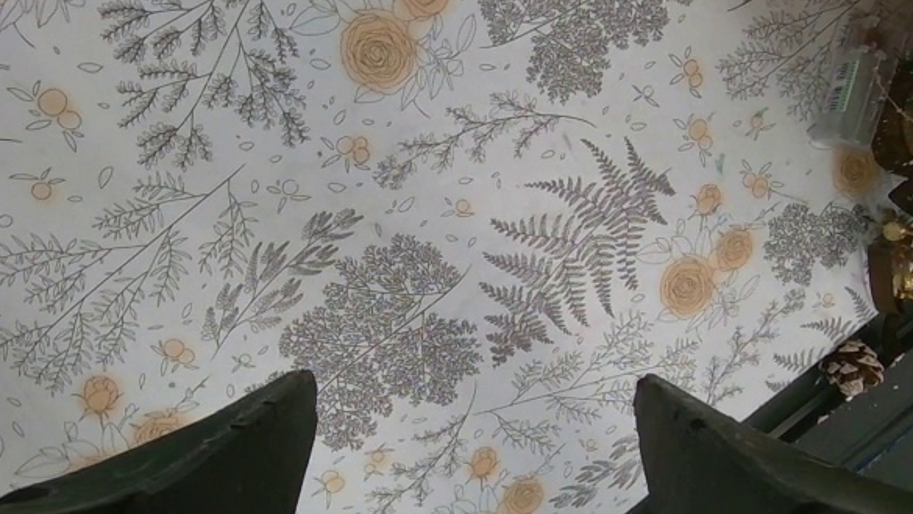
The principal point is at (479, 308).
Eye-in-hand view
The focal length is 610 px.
how far away is the pine cone from the gripper's fingertips in x, y and z? use cm and camera axes x right, y down, z forward, measuring from the fingertips. Answer: (27.0, 2.4, 28.2)
